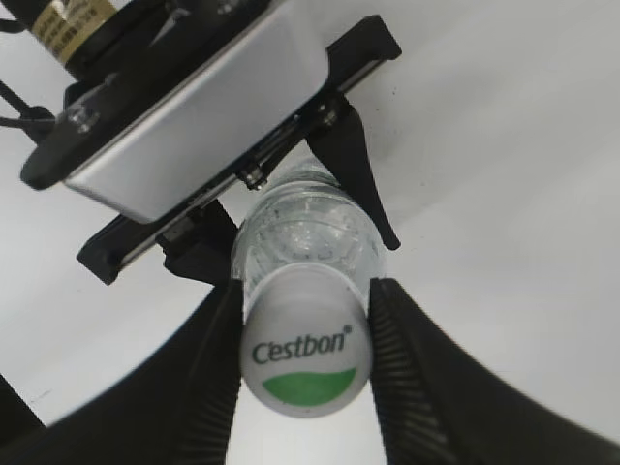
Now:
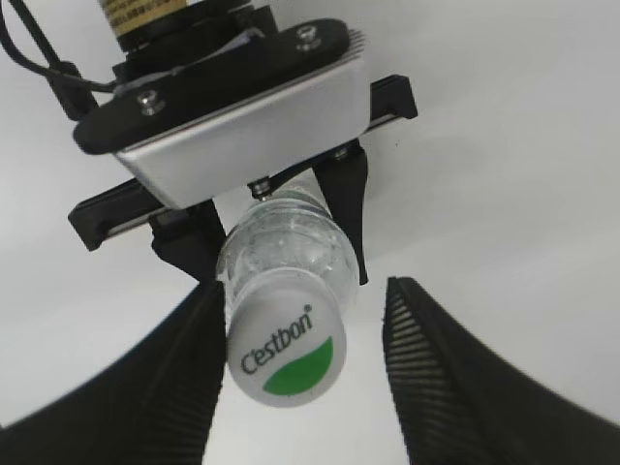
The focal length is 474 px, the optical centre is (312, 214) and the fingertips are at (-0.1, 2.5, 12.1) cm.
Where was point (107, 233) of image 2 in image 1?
[120, 264]
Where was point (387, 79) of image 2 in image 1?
[359, 25]
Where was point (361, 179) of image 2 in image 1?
[361, 140]
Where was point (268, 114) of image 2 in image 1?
[207, 92]
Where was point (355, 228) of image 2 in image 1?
[369, 195]
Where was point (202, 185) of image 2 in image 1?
[165, 189]
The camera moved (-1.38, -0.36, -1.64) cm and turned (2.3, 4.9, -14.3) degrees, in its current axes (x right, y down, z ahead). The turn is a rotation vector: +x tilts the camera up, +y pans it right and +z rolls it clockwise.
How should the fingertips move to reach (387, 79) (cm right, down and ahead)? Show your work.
Same point in image 1: (359, 25)
Lens distortion: small
Corrected for the turn = (359, 25) rotated by (-2.3, -4.9, 14.3) degrees = (360, 60)
Shift in x = 360 - 387 = -27 px
Pixels from centre = 360 - 312 = 48 px
Depth = (focal length * move right - pixels from centre * move ahead) / shift = (474 * (-1.38) - 48 * (-1.64)) / (-27) = (-654.12 - (-78.72)) / (-27) = -575.4 / (-27) = 21.3 cm
Right of the camera = (x - centre x) * depth / focal length = (387 - 312) * 21.3 / 474 = 3.4 cm
Down from the camera = (y - centre y) * depth / focal length = (79 - 214) * 21.3 / 474 = -6.1 cm
Offset = (right, down, depth) - fingertips = (3.4, -6.1, 21.3) - (-0.1, 2.5, 12.1) = (3.5, -8.6, 9.2) cm
Between the fingers? no
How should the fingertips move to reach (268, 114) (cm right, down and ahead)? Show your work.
Same point in image 1: (207, 92)
Lens distortion: small
Corrected for the turn = (207, 92) rotated by (-2.3, -4.9, 14.3) degrees = (197, 82)
Shift in x = 197 - 268 = -71 px
Pixels from centre = 197 - 312 = -115 px
Depth = (focal length * move right - pixels from centre * move ahead) / shift = (474 * (-1.38) - (-115) * (-1.64)) / (-71) = (-654.12 - 188.6) / (-71) = -842.72 / (-71) = 11.9 cm
Right of the camera = (x - centre x) * depth / focal length = (268 - 312) * 11.9 / 474 = -1.1 cm
Down from the camera = (y - centre y) * depth / focal length = (114 - 214) * 11.9 / 474 = -2.5 cm
Offset = (right, down, depth) - fingertips = (-1.1, -2.5, 11.9) - (-0.1, 2.5, 12.1) = (-1.0, -5.0, -0.2) cm
Between the fingers? no
